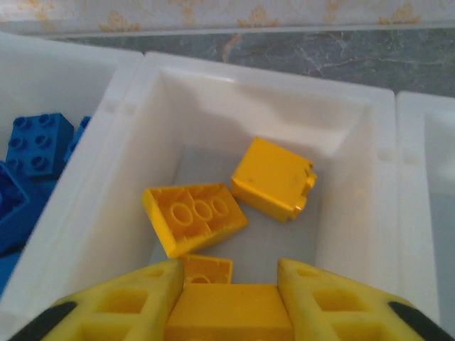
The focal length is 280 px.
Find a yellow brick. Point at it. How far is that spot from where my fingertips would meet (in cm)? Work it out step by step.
Where the fingertips would meet: at (231, 272), depth ≈ 9.3 cm
Yellow brick: at (231, 312), depth ≈ 7.0 cm
Ahead = object depth - fingertip depth = 7.0 - 9.3 = -2.3 cm
Right of the fingertips ≈ 0.0 cm
Down from the fingertips ≈ 0.1 cm
Straight-line distance = sqrt(ahead^2 + right^2 + down^2) = sqrt((-2.3)^2 + 0.0^2 + 0.1^2) = 2.3 cm
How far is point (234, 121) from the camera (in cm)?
15.9
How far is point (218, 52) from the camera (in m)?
0.24
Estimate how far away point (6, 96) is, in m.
0.17
